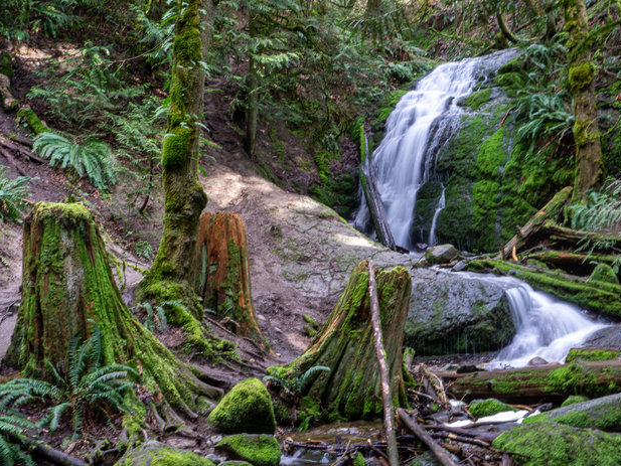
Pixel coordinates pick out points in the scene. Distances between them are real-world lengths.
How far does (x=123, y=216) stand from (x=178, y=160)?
4.43 metres

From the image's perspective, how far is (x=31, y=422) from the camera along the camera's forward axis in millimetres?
2688

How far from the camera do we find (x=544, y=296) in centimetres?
818

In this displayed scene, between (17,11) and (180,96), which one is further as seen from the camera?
(17,11)

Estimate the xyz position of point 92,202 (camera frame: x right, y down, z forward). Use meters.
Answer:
(-4.31, -0.60, 8.74)

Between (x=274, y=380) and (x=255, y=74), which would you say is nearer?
(x=274, y=380)

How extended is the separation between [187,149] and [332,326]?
261cm

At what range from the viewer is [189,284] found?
17.8 ft

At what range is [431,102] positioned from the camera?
16133mm

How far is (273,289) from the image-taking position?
856 centimetres

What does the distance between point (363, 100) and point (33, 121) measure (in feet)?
36.1

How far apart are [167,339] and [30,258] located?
71.6 inches

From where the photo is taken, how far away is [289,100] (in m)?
14.9

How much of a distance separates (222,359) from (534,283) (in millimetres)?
6227

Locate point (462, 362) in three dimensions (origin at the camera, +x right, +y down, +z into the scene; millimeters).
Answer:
(2316, 1986, 7069)

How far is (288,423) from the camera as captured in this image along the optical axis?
3.88 meters

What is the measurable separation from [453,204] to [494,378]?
28.9 feet

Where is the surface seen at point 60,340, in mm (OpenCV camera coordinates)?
(-1745, 752, 3085)

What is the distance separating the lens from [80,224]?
10.4 ft

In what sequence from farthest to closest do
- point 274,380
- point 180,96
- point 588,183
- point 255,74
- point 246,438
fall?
point 255,74 > point 588,183 > point 180,96 > point 274,380 > point 246,438

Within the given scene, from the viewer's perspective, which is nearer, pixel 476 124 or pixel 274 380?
pixel 274 380

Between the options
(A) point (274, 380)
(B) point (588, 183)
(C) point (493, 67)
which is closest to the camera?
(A) point (274, 380)

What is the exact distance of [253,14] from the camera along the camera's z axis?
11696 mm
